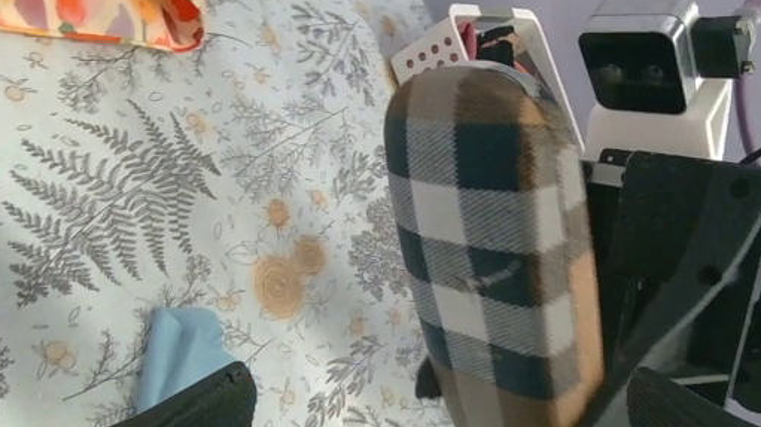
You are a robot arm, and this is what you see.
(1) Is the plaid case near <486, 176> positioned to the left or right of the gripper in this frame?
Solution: Right.
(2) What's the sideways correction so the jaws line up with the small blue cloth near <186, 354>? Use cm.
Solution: 15.3 centimetres left.
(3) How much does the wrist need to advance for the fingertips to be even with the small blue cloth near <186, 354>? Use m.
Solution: 0.131 metres.
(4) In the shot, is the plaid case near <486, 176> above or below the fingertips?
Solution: Above.
